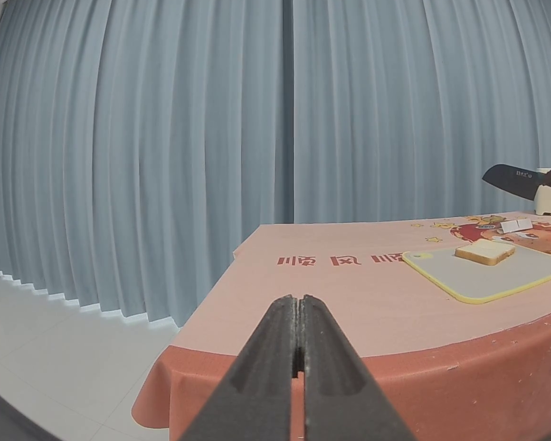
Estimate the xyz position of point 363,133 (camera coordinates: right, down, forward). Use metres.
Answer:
(0.453, -0.435, 1.164)

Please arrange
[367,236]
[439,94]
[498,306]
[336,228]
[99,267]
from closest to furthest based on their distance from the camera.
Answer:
[498,306], [367,236], [336,228], [439,94], [99,267]

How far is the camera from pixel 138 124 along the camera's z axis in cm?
121.6

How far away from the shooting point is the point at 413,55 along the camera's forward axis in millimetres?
1034

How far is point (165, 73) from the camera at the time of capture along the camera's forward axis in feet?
3.791

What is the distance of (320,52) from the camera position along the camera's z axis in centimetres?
108.2

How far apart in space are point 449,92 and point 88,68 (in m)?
2.219

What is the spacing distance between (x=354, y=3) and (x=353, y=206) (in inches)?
46.02

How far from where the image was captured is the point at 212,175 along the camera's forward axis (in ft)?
4.111

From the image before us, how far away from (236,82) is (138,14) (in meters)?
0.889

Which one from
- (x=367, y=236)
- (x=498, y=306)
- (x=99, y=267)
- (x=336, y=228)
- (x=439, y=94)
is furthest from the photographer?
(x=99, y=267)

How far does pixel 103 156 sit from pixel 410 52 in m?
1.870

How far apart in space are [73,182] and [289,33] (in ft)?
5.247

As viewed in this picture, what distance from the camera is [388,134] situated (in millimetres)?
1150

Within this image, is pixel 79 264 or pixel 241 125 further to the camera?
pixel 79 264

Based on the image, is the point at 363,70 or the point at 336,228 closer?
the point at 336,228

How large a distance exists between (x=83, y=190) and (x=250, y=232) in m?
1.101

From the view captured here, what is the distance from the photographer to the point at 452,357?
17.3 cm

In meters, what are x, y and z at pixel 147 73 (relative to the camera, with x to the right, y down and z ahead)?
(-0.751, -0.804, 1.163)

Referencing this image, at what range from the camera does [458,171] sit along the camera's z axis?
1.153m

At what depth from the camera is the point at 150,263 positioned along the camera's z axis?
4.538 feet

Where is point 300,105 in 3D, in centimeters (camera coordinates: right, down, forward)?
(12.1, -55.2, 110.7)

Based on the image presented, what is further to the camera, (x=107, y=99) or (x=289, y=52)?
(x=107, y=99)
